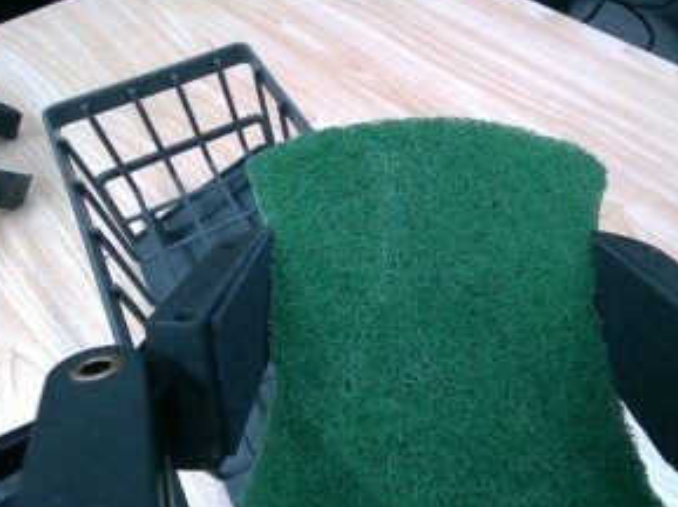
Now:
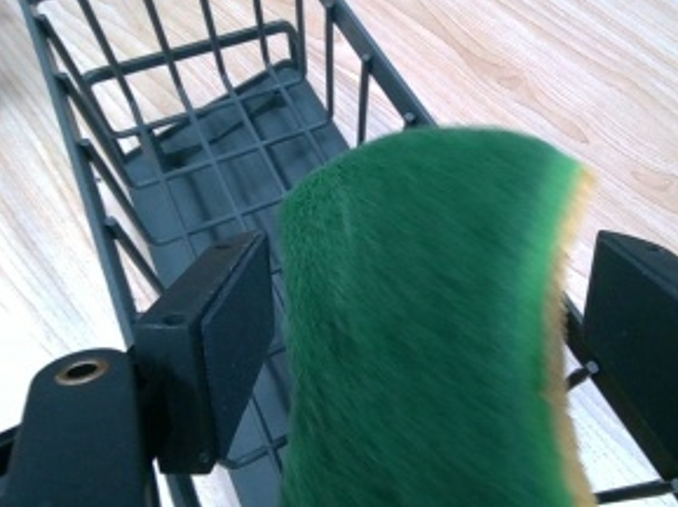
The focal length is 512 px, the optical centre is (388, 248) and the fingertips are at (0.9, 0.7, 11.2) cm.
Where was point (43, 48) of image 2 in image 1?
[64, 162]
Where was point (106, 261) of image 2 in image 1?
[112, 319]
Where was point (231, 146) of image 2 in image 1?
[219, 220]
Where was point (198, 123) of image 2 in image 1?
[191, 204]
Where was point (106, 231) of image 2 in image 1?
[112, 295]
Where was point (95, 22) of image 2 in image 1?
[104, 137]
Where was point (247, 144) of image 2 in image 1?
[231, 217]
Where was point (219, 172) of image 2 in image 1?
[208, 242]
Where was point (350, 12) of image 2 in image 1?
[294, 108]
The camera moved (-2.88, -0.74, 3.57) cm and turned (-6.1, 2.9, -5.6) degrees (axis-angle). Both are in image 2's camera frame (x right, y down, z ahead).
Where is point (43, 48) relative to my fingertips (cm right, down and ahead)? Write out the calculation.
In image 1: (64, 162)
Lens distortion: small
With the camera's turn undone = (64, 162) rotated by (6.1, -2.9, 5.6) degrees = (30, 66)
Disparity in y = 66 - 48 = 18 px
Pixels from centre = 66 - 248 = -182 px
Depth = (focal length · move down - pixels from centre · move ahead) / disparity = (512 · (-0.74) - (-182) · 3.57) / 18 = (-378.88 - (-649.74)) / 18 = 270.86 / 18 = 15.0 cm
Right of the camera ≈ -10.2 cm
Down from the camera ≈ -6.0 cm
From the fingertips = (right, down, depth) - fingertips = (-10.2, -6.0, 15.0) - (0.9, 0.7, 11.2) = (-11.1, -6.7, 3.8) cm
Between the fingers? no
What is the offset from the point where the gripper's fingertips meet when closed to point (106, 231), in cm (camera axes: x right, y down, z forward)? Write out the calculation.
In image 1: (112, 295)
Lens distortion: small
With the camera's turn undone = (112, 295) rotated by (6.1, -2.9, 5.6) degrees = (77, 212)
Disparity in x = 77 - 106 = -29 px
Pixels from centre = 77 - 388 = -311 px
Depth = (focal length · move right - pixels from centre · move ahead) / disparity = (512 · (-2.88) - (-311) · 3.57) / (-29) = (-1474.56 - (-1110.27)) / (-29) = -364.29 / (-29) = 12.6 cm
Right of the camera = (x - centre x) · depth / focal length = (106 - 388) · 12.6 / 512 = -6.9 cm
Down from the camera = (y - centre y) · depth / focal length = (231 - 248) · 12.6 / 512 = -0.4 cm
From the fingertips = (right, down, depth) - fingertips = (-6.9, -0.4, 12.6) - (0.9, 0.7, 11.2) = (-7.8, -1.1, 1.4) cm
Between the fingers? no
